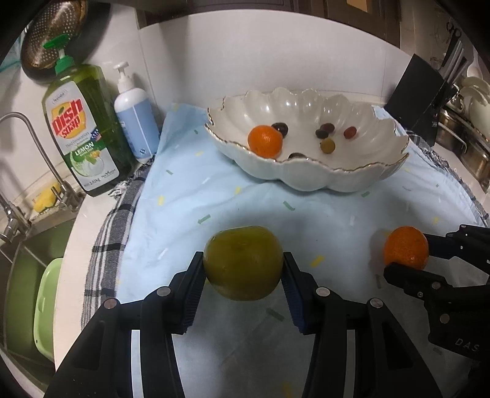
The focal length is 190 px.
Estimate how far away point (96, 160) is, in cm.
21.8
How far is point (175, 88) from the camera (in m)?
0.278
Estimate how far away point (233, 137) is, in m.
0.259
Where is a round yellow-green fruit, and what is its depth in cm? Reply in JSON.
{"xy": [243, 263], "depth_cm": 9.0}
